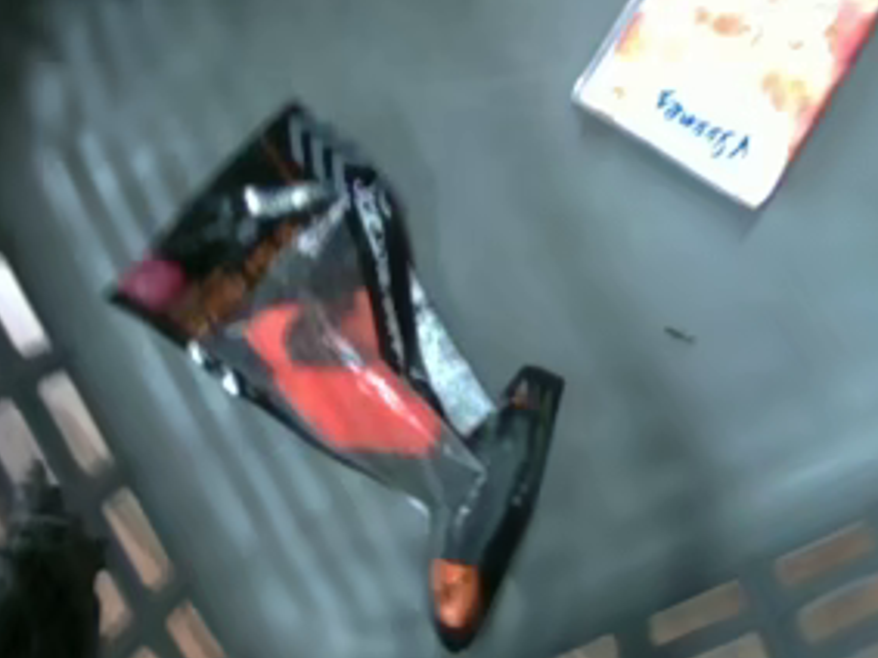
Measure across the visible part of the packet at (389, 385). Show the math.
Real size ≈ 12.3 cm
Edge pixels: (201, 190), (524, 525)
Apparent size = √((524 − 201)² + (525 − 190)²) = 465 px
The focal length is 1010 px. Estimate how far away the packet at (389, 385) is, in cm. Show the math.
Depth = focal length × real size / apparent size = 1010 × 12.3 / 465 = 26.7 cm
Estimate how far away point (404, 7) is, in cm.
27.5
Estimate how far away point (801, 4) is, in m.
0.24
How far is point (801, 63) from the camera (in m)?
0.24
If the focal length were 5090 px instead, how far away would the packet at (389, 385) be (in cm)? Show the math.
Depth = focal length × real size / apparent size = 5090 × 12.3 / 465 = 134.6 cm
